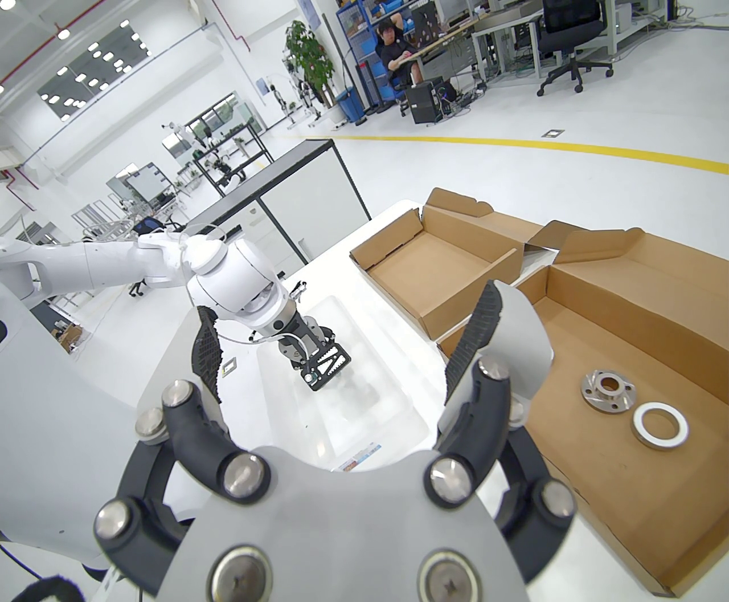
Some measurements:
Given the flange seen at column 607, row 390 and the surface at column 470, row 97, the farther one from the lens is the surface at column 470, row 97.
Of the surface at column 269, row 90 and the surface at column 230, row 264, the one in front from the camera's view is the surface at column 230, row 264.
Of the pair the surface at column 138, row 104 and the surface at column 191, row 330, the one farther out is the surface at column 138, row 104.
The distance separating the flange seen at column 607, row 390 and the surface at column 269, row 90 is roughly 6.25 m.
The camera is separated from the surface at column 68, row 207 by 4.81 m.
The distance between the lens and the surface at column 207, row 190 is 4.41 m.
